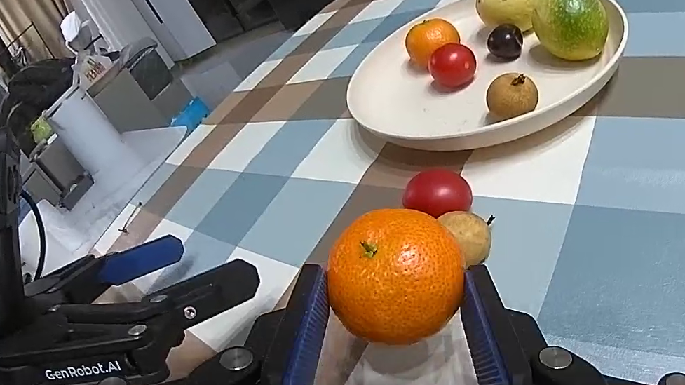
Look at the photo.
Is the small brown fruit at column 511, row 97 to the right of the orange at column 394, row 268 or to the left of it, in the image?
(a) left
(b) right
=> b
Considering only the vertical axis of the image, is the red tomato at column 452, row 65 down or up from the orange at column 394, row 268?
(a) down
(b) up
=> b
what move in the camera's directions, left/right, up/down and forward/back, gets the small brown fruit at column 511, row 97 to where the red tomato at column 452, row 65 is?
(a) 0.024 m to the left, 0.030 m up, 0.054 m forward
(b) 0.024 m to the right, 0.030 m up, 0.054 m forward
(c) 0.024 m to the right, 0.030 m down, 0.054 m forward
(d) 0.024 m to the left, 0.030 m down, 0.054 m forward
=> a
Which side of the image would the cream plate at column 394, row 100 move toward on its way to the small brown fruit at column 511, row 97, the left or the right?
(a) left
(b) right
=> b
